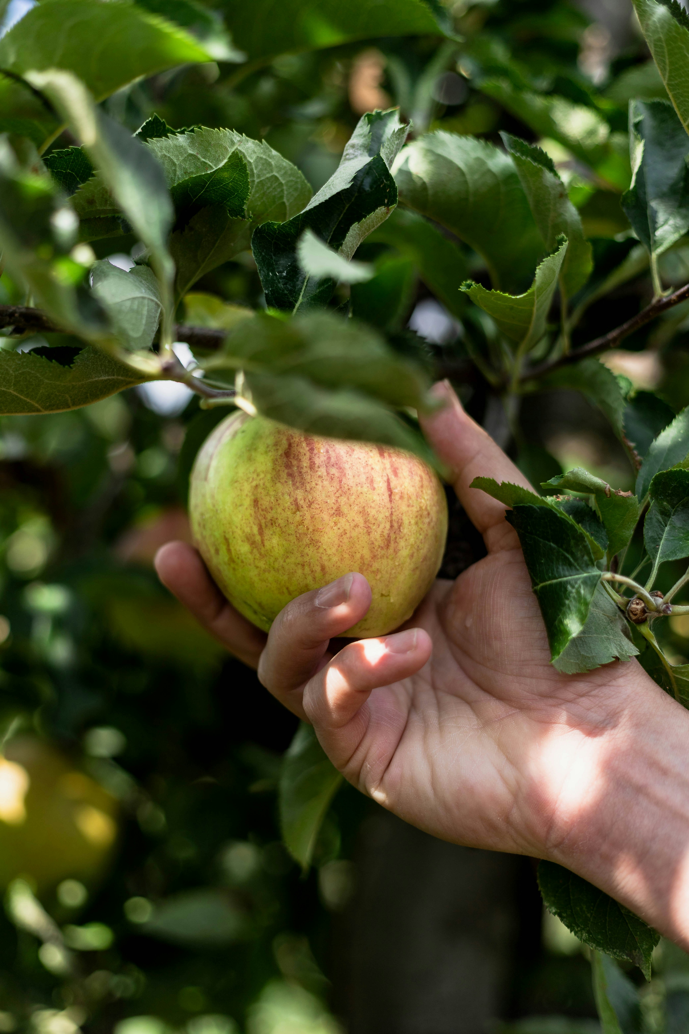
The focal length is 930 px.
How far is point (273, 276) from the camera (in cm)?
30.2
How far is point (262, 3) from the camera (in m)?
0.389
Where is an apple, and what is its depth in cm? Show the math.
Position in the image: (315, 520)
Edge pixels: (191, 489), (441, 551)
Span in pixels = sqrt((441 - 191)^2 + (551 - 489)^2) = 258 px
Real span: about 8.6 cm
Distance from the camera = focal length * real span / span in pixels = 930 * 8.6 / 258 = 31.0 cm
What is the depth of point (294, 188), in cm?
32.1
